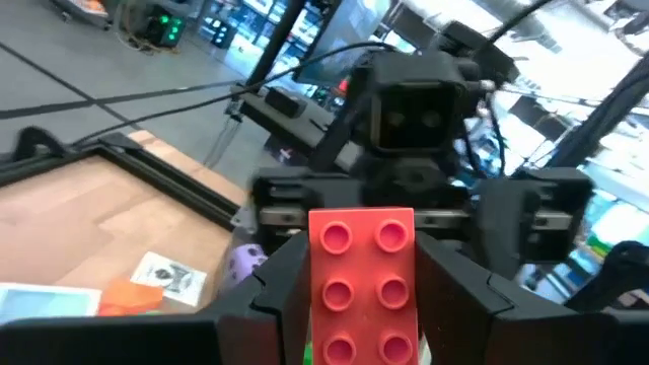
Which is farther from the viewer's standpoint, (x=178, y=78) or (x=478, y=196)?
(x=178, y=78)

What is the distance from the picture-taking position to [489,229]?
0.503ft

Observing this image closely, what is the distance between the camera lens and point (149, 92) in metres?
3.018

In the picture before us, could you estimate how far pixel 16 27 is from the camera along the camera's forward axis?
8.578 ft

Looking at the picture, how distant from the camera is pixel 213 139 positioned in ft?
9.785

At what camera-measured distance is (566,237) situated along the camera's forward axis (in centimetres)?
18.7

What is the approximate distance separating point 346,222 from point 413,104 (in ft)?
0.349

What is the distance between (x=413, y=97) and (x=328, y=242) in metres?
0.111

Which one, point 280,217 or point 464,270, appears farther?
point 280,217

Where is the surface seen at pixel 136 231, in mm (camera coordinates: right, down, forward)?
(-301, 73, 515)

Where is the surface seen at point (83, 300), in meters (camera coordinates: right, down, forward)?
(-0.276, 0.130, 0.368)

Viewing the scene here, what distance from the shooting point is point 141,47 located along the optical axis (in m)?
3.759

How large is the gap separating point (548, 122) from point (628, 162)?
116.1 centimetres

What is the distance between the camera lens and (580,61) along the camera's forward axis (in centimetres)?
355.4

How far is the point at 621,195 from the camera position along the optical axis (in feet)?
13.514

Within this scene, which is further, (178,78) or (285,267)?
(178,78)

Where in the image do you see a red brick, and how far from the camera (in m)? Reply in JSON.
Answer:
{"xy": [362, 282], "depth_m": 0.097}

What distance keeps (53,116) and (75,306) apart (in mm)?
2237
